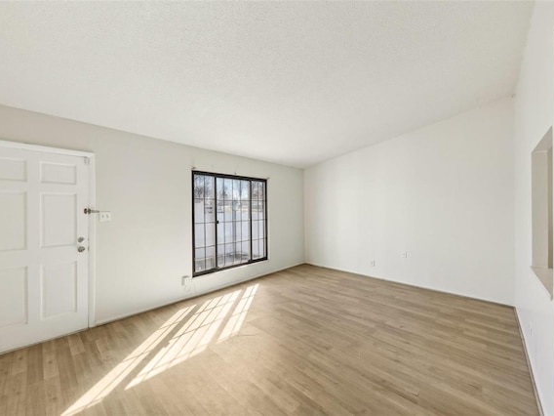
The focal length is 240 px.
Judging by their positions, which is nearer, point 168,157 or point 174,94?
point 174,94

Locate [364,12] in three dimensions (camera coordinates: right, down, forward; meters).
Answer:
(0.65, -1.48, 1.89)

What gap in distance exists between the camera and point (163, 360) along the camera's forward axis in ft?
7.46

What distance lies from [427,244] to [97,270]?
5.16 metres

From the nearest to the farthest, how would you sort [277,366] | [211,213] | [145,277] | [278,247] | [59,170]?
[277,366], [59,170], [145,277], [211,213], [278,247]

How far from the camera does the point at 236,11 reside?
1.70 metres

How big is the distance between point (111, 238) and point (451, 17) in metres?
4.18

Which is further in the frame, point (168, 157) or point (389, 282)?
point (389, 282)

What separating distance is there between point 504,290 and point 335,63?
4.07 metres

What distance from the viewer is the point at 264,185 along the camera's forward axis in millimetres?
5422

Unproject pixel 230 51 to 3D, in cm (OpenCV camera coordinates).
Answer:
(-40, -133, 204)

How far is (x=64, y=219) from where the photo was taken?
8.78 feet

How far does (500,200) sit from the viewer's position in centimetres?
383

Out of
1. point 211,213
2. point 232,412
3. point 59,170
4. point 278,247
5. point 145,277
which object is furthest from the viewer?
point 278,247

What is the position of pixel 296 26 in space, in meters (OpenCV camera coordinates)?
(0.15, -1.42, 1.92)

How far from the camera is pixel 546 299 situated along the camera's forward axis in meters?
1.77

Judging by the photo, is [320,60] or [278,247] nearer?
[320,60]

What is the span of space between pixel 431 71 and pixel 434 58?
272mm

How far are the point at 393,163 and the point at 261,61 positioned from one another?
3620 millimetres

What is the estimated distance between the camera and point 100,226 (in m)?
2.95

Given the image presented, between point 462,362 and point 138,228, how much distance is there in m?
3.93

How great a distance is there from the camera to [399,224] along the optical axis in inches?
190

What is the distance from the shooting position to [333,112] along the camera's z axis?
3.45m
